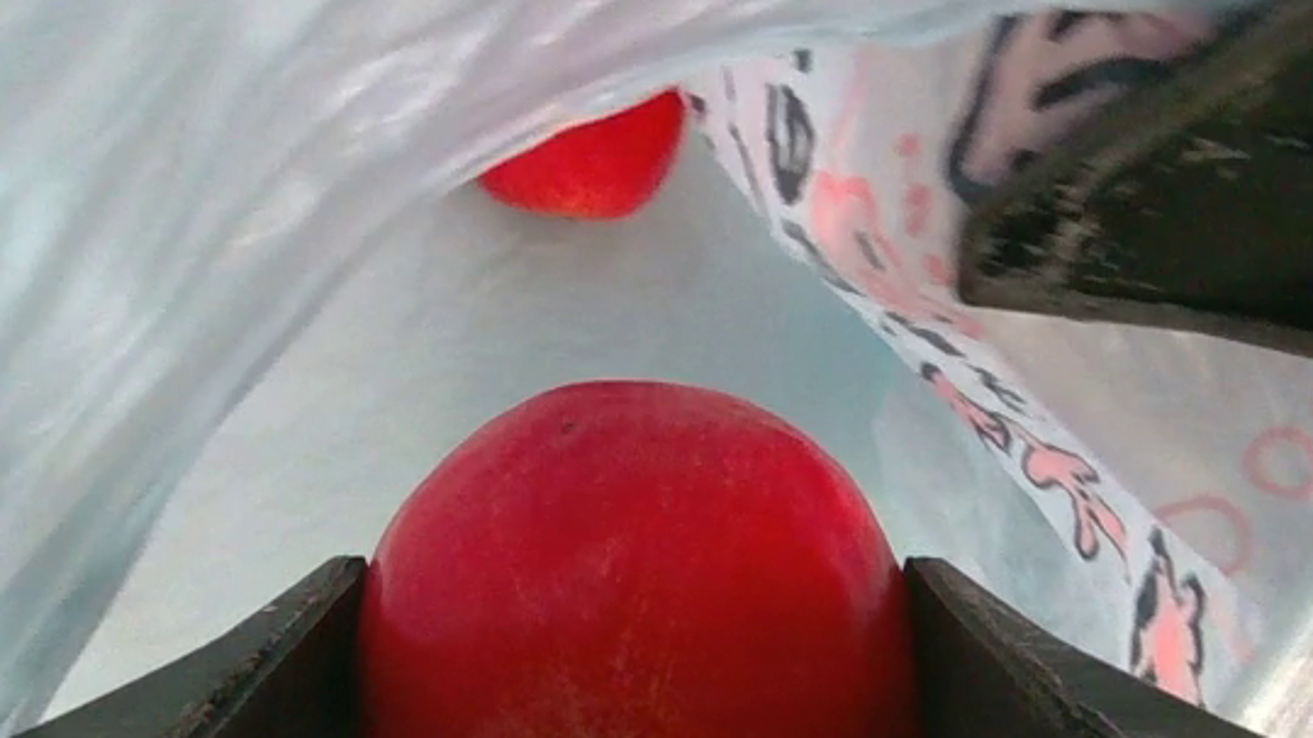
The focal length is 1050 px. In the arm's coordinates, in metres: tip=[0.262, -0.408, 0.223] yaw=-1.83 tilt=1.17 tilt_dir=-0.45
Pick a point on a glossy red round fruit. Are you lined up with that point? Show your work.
Glossy red round fruit: at (639, 695)
Spot straight below the gripper: (649, 586)
Error right in the image ≈ -0.016 m
Error up in the image ≈ -0.016 m
Image right, in the arm's axes = (cos(yaw), sin(yaw)) = (cos(-1.83), sin(-1.83)) = (-0.256, -0.967)
Image up, in the arm's axes = (-sin(yaw), cos(yaw)) = (0.967, -0.256)
Move = error right * image right + error up * image up = -0.016 * (-0.256, -0.967) + (-0.016) * (0.967, -0.256) = (-0.011, 0.020) m
New position = tip + move = (0.262, -0.408) + (-0.011, 0.020) = (0.251, -0.388) m
Length of the move = sqrt((-0.011)^2 + 0.020^2) = 0.023 m
Lined up (within 0.02 m)? 0.023 >= 0.02, so no
